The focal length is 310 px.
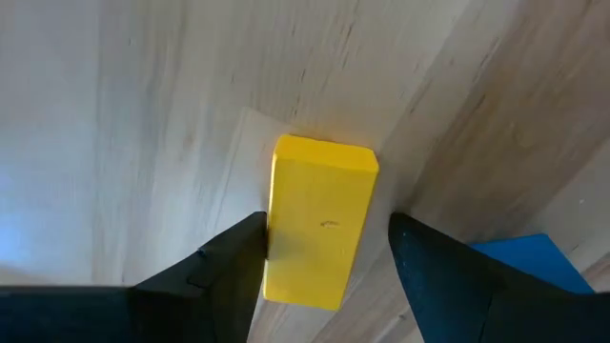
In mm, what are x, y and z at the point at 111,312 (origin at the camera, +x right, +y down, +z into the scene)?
(-22, 16, 34)

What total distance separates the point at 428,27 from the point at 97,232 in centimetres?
13.7

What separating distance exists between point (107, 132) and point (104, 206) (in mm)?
33

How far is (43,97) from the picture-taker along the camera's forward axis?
9.4cm

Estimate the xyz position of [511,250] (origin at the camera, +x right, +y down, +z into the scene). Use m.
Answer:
(0.064, 0.024, 0.096)

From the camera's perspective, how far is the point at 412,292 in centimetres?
9.1

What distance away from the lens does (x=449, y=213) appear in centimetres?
9.9

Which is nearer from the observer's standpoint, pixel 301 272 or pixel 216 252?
pixel 216 252

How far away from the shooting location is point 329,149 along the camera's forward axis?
8.5cm

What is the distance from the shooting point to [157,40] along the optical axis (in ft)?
0.27

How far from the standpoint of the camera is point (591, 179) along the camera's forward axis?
8.8 centimetres

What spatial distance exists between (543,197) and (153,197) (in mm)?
128

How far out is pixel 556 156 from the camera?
85mm

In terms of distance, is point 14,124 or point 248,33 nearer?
point 248,33

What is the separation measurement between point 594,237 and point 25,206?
20.3 cm

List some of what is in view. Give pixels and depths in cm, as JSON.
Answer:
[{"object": "yellow rectangular block", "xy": [319, 233], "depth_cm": 9.0}, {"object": "blue block", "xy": [520, 257], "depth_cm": 9.3}]

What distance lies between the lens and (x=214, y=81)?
85mm

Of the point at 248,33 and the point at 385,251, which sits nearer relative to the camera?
the point at 248,33
